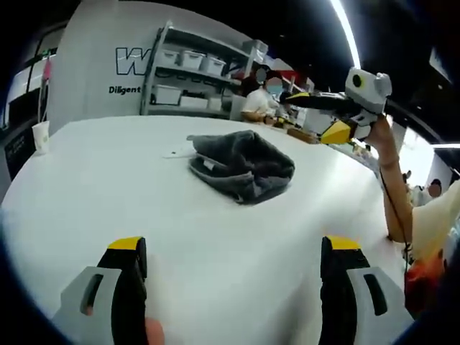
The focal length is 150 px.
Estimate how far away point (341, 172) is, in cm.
61.4
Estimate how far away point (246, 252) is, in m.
0.154
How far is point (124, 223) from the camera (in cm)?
13.7
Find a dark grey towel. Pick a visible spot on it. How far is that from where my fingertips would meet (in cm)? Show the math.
Where the fingertips would meet: pixel (230, 231), depth ≈ 12.4 cm
Dark grey towel: pixel (238, 163), depth ≈ 23.5 cm
Ahead = object depth - fingertip depth = 23.5 - 12.4 = 11.1 cm
Right of the fingertips ≈ 1.1 cm
Down from the fingertips ≈ -6.4 cm
Total distance = √(ahead² + right² + down²) = √(11.1² + 1.1² + (-6.4)²) = 12.9 cm
